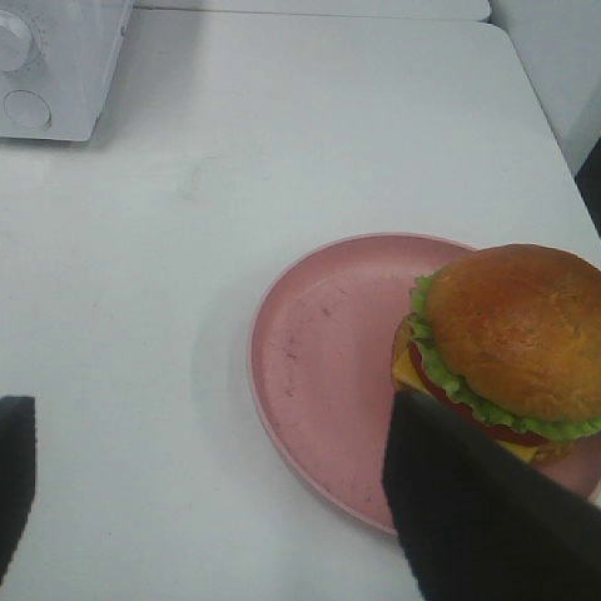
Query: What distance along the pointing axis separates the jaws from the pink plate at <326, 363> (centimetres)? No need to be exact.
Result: ~25 cm
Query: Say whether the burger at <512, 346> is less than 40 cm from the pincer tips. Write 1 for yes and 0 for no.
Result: 1
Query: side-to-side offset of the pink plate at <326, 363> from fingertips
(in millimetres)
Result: 77 mm to the right
